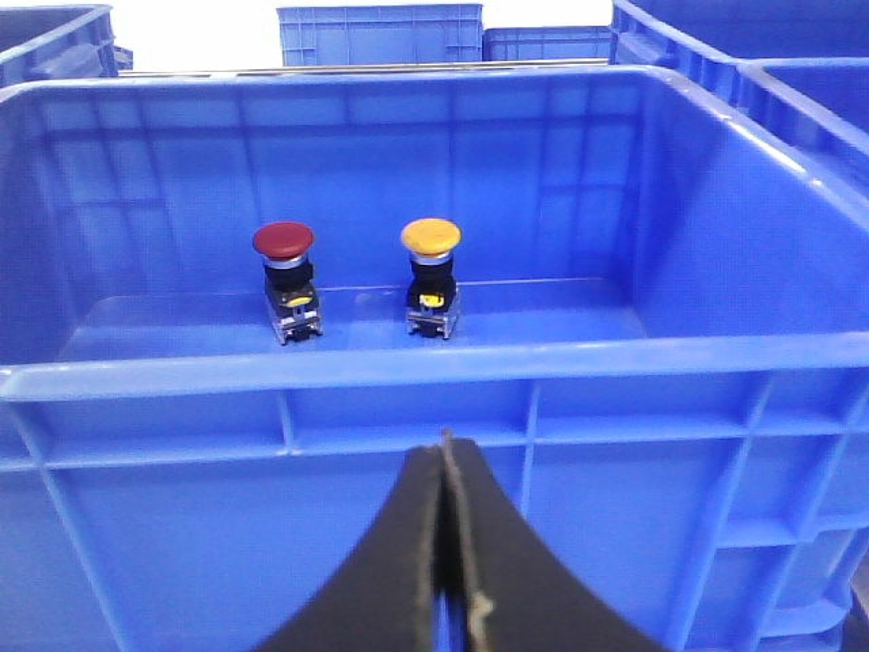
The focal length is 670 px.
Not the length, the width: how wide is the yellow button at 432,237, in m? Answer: Around 0.038m, I'd say.
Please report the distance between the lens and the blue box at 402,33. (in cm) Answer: The blue box at 402,33 sits about 141.1cm away.
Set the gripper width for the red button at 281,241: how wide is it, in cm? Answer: It measures about 3.8cm.
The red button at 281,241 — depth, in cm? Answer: That's 42.5cm.
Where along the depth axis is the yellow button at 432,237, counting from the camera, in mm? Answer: Close to 427mm.
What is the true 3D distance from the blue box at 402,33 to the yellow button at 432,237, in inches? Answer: That's roughly 44.1in.
